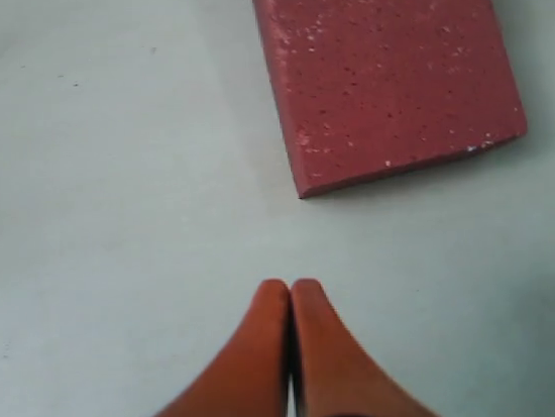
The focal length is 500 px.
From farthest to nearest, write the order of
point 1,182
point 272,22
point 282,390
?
1. point 1,182
2. point 272,22
3. point 282,390

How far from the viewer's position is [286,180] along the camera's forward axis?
0.30 m

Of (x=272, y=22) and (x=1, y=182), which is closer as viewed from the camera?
(x=272, y=22)

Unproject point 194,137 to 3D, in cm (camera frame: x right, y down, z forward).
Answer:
(-5.2, -4.4, 30.8)

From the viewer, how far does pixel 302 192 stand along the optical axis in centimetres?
27.1

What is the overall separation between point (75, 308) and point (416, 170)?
0.20 meters

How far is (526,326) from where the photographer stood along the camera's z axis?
0.879 ft

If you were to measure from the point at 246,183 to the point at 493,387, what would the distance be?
0.560ft

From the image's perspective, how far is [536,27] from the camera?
339 millimetres

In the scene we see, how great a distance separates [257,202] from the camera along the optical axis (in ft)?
0.96

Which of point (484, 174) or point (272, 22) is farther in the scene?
point (484, 174)

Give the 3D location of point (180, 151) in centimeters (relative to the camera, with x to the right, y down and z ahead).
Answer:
(-6.0, -3.5, 30.4)

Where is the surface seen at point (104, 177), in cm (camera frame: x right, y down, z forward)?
(-10.3, -1.9, 29.7)

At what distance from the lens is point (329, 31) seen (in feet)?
0.84

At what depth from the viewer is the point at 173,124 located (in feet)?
1.02

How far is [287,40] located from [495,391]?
20.7 cm

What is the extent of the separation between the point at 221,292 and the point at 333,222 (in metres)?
0.07

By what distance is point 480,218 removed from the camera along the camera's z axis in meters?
0.29

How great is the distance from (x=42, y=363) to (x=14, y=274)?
0.170ft

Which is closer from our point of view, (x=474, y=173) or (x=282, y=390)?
(x=282, y=390)

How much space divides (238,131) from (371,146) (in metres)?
0.10

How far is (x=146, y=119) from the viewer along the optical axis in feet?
1.02

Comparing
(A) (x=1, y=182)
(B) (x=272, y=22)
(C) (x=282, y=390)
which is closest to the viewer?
(C) (x=282, y=390)
